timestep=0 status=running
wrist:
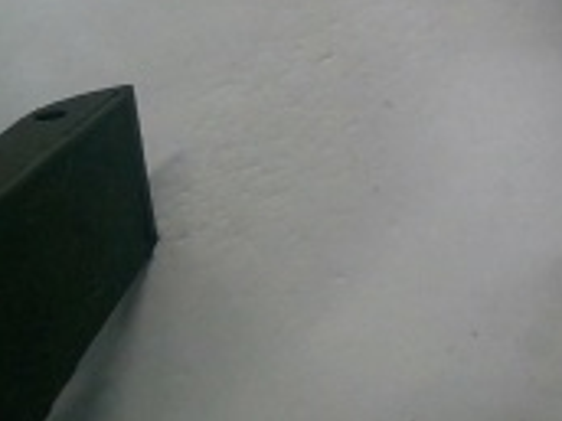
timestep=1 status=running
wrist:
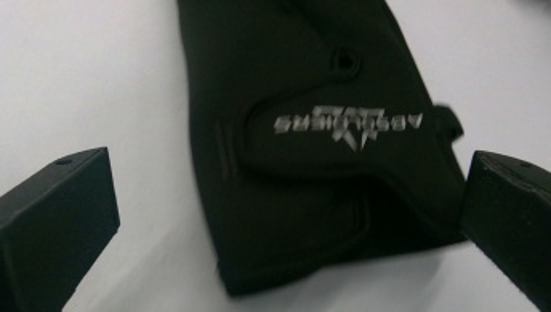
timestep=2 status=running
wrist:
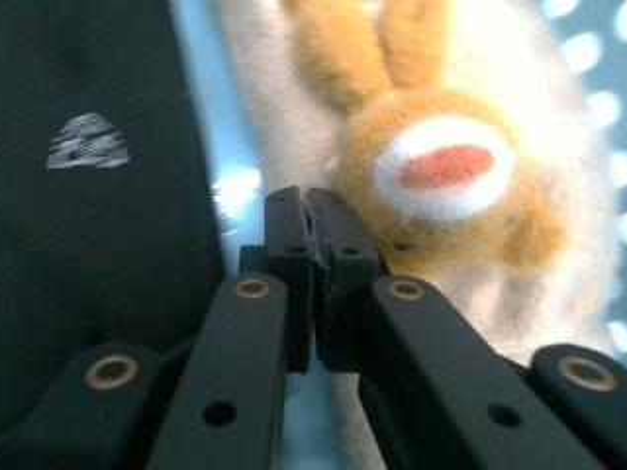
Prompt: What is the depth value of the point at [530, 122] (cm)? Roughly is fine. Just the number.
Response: 12

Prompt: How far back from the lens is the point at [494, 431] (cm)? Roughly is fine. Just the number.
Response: 5

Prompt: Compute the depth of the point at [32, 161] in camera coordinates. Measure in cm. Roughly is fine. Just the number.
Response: 10

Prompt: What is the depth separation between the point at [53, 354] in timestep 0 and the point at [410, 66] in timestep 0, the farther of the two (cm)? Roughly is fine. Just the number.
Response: 3

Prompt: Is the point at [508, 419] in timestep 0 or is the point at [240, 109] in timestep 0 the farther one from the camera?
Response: point at [240, 109] in timestep 0

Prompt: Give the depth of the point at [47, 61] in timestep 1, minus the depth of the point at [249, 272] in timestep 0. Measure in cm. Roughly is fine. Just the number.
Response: 6

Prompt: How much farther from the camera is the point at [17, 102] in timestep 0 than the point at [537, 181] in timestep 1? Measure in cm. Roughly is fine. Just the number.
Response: 5

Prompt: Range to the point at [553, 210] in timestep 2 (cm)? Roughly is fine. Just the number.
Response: 11

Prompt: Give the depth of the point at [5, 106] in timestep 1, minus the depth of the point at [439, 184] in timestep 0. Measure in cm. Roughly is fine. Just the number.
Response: 5

